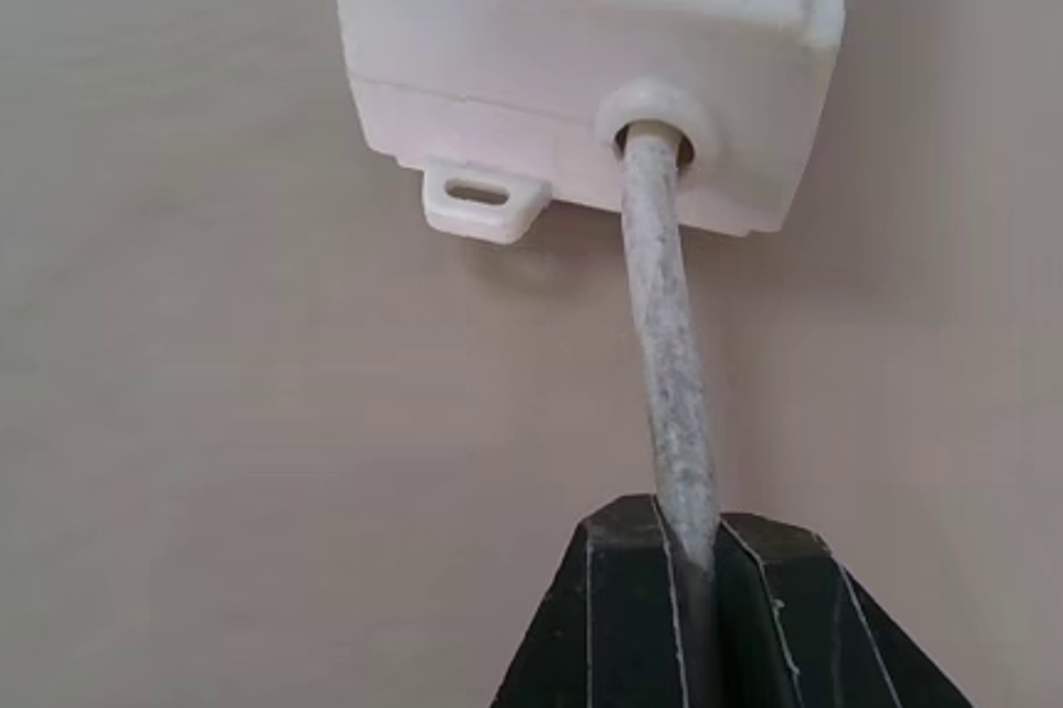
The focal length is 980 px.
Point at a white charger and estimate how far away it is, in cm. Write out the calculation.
Position in the image: (538, 1)
Opposite edges: (346, 48), (837, 48)
Size in the image = 837 - 346 = 491 px
Physical size: about 5.8 cm
Distance = focal length * physical size / size in the image = 980 * 5.8 / 491 = 11.6 cm
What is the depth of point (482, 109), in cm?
11.9
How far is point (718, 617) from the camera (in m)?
0.08
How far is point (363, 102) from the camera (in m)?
0.12
